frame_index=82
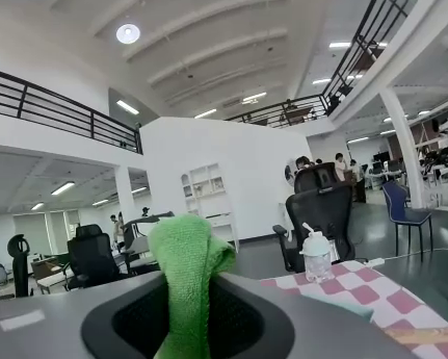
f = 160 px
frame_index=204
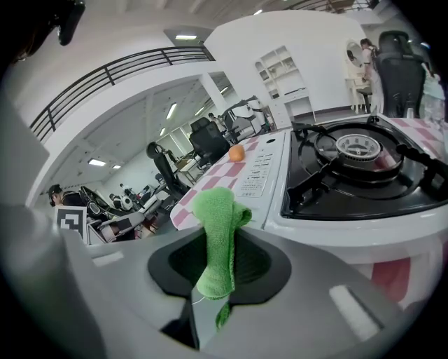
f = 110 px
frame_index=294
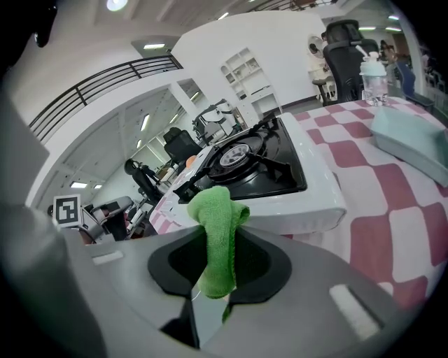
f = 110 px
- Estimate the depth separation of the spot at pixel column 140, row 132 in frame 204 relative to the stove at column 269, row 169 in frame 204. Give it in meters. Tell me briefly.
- Approximately 3.5 meters.
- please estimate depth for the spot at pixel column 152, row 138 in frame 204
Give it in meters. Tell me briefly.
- 4.9 meters or so.
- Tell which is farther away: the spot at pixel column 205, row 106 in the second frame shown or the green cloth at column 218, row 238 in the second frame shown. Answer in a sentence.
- I'd go with the spot at pixel column 205, row 106 in the second frame shown.
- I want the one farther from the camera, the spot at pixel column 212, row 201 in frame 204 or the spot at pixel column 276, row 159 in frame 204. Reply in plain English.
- Looks like the spot at pixel column 276, row 159 in frame 204.
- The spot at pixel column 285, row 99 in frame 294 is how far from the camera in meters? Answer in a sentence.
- It's 2.2 meters away.
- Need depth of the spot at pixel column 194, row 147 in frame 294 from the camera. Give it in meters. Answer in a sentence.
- It's about 1.8 meters away.
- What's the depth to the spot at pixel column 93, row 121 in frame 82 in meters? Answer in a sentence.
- That's 2.6 meters.
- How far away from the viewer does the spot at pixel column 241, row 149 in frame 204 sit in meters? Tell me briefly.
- About 0.4 meters.
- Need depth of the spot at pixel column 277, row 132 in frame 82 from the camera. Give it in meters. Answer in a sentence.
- It's 3.5 meters away.
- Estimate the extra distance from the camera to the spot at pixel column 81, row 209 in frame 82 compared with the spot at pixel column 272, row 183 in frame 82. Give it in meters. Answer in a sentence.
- It's 1.4 meters deeper.
